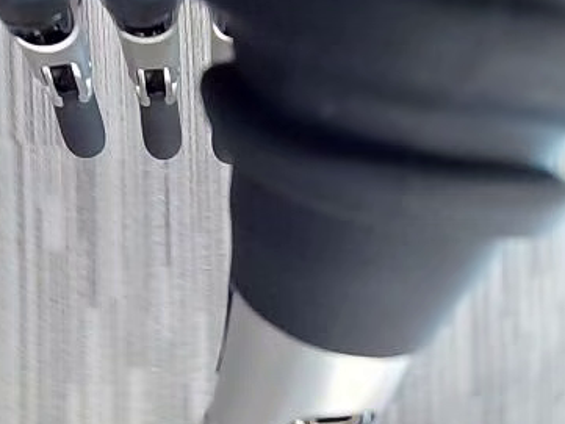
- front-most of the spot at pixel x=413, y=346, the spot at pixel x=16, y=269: The spot at pixel x=413, y=346
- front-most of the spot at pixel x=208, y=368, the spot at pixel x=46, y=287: The spot at pixel x=46, y=287
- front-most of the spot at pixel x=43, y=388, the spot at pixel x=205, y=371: The spot at pixel x=43, y=388
